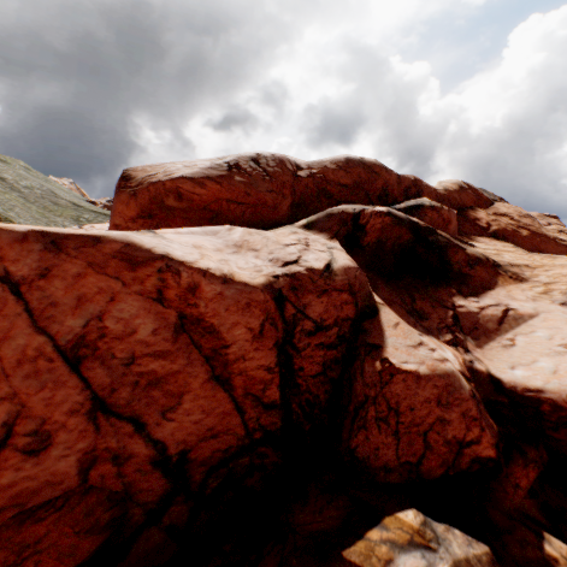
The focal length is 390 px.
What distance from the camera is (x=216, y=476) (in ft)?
47.8

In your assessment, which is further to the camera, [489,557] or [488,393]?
[488,393]

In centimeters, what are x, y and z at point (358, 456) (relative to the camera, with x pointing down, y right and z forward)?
(597, 266, 1361)

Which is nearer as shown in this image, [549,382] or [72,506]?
[72,506]

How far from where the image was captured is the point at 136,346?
13600mm

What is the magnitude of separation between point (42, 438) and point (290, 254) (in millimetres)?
10689

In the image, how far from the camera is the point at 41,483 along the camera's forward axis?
1203cm

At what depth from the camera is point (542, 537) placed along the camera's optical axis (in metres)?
11.2

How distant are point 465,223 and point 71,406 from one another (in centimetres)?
2824

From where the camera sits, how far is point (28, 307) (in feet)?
40.4

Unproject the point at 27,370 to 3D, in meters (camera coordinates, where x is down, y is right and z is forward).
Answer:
(2.39, -7.20, 11.97)

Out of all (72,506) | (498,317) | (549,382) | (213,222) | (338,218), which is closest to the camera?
(72,506)

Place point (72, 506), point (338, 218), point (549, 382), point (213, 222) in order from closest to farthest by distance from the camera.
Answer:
point (72, 506), point (549, 382), point (338, 218), point (213, 222)

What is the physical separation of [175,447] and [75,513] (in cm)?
305

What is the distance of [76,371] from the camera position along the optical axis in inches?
500

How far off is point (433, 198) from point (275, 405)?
861 inches

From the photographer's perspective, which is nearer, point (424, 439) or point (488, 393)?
point (424, 439)

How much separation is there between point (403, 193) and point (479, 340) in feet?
47.5

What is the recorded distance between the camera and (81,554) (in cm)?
1164

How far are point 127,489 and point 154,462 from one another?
101 centimetres

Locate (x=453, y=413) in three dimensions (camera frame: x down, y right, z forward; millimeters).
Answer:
(4390, 5826, 12909)

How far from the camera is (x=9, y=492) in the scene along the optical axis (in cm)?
1161

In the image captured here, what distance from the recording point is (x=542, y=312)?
17.0 meters
